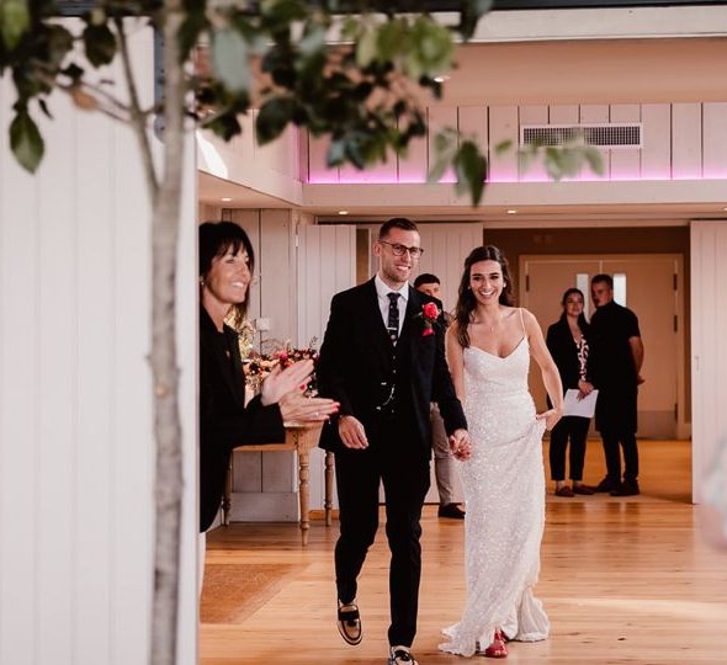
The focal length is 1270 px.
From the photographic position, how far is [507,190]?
991cm

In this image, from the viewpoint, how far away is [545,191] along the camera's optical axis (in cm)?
985

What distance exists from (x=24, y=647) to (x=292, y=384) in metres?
1.15

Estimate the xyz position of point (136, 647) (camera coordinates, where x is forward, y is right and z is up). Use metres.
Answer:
(3.64, -0.64, -0.89)

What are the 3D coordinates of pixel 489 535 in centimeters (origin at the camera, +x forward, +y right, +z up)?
(549, 54, -87)

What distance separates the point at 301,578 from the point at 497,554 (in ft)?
6.20

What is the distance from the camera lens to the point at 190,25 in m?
1.54

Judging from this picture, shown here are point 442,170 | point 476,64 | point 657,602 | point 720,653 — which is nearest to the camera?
point 442,170

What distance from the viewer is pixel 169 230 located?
179 centimetres

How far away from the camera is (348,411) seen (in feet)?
16.2

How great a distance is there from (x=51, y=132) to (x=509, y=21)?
1356 mm

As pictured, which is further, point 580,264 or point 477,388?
point 580,264

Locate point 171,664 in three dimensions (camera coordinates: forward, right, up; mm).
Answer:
(1868, -279, -483)

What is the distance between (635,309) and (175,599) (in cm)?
1435

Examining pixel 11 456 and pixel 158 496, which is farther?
pixel 11 456

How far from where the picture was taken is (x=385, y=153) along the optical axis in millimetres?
1801

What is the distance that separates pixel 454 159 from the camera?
1.69 m

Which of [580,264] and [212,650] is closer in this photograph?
[212,650]

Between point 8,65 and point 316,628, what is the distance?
439cm

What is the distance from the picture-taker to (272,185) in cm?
875

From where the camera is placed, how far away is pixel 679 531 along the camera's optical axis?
8.60m

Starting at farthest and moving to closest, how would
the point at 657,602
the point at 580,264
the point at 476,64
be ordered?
the point at 580,264
the point at 657,602
the point at 476,64

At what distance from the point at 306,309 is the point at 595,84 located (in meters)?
5.10
